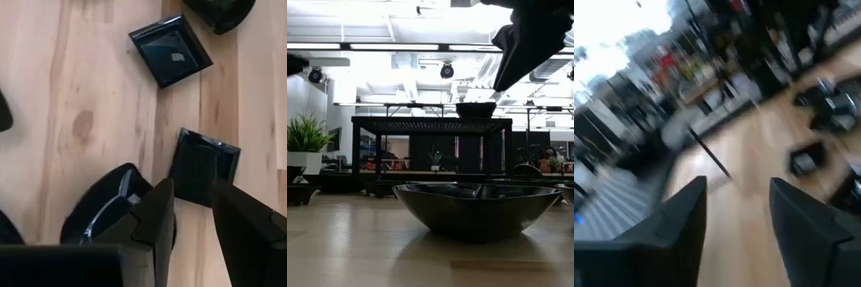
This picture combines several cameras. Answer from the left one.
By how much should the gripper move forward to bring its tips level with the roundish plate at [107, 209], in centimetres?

roughly 8.0 centimetres

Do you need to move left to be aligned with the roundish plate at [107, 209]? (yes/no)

yes

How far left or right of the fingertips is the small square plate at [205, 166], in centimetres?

2.0 centimetres right

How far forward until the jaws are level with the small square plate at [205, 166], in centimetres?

roughly 12.1 centimetres

